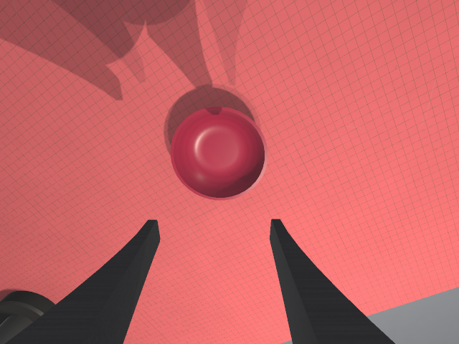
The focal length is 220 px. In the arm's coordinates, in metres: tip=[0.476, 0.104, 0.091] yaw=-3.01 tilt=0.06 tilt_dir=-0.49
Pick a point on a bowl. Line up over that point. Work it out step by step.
Bowl: pixel (219, 153)
Spot straight below the gripper: (226, 163)
Offset right in the image ~ -0.008 m
Offset up in the image ~ 0.011 m
Image right, in the arm's axes = (cos(yaw), sin(yaw)) = (cos(-3.01), sin(-3.01)) = (-0.991, -0.131)
Image up, in the arm's axes = (-sin(yaw), cos(yaw)) = (0.131, -0.991)
Move = offset right * image right + offset up * image up = -0.008 * (-0.991, -0.131) + 0.011 * (0.131, -0.991) = (0.009, -0.010) m
New position = tip + move = (0.476, 0.104) + (0.009, -0.010) = (0.485, 0.094) m
Length of the move = sqrt(0.009**2 + (-0.010)**2) = 0.013 m
Lined up already (within 0.02 m)? 0.013 < 0.02, so yes
